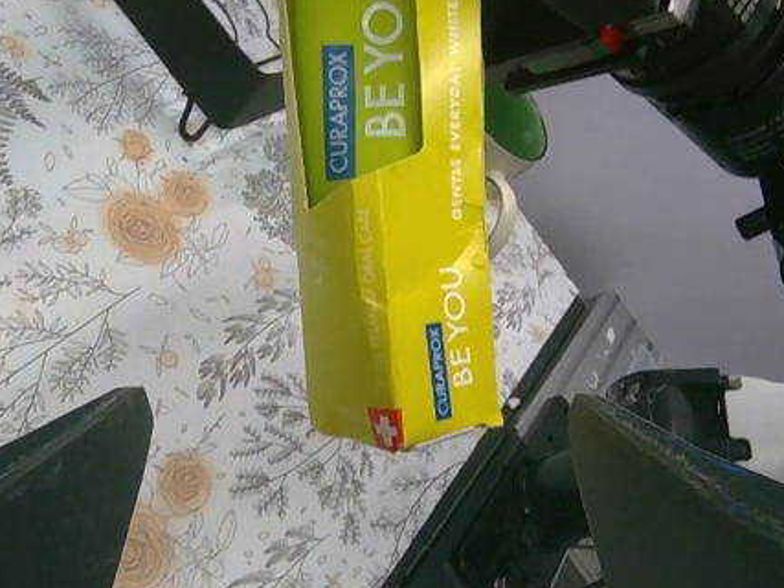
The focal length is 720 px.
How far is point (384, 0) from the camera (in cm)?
15.9
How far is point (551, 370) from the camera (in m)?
0.593
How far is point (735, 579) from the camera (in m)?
0.084
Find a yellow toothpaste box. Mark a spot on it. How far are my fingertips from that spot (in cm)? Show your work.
Where the fingertips would meet: at (357, 410), depth ≈ 14.9 cm
Yellow toothpaste box: at (388, 188), depth ≈ 15.8 cm
Ahead = object depth − fingertip depth = 15.8 − 14.9 = 0.9 cm
Right of the fingertips ≈ 0.7 cm
Down from the fingertips ≈ -4.7 cm
Distance = √(ahead² + right² + down²) = √(0.9² + 0.7² + (-4.7)²) = 4.8 cm
